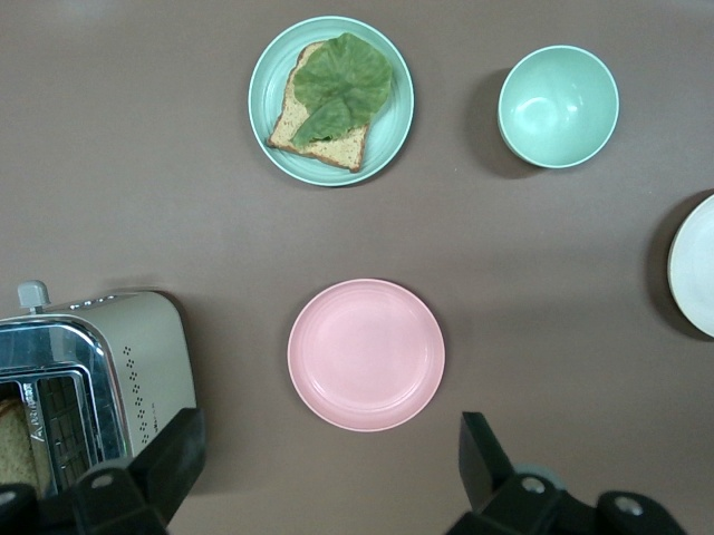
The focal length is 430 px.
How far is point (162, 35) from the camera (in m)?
0.537
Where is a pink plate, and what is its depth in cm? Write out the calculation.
Position in the image: (365, 354)
Opposite edges: (287, 355), (444, 355)
Size in pixels = 444 - 287 = 157 px
Physical size ≈ 20.2 cm
Depth = focal length · physical size / size in pixels = 430 · 20.2 / 157 = 55.3 cm
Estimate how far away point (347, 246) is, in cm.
55.8
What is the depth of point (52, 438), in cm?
42.1
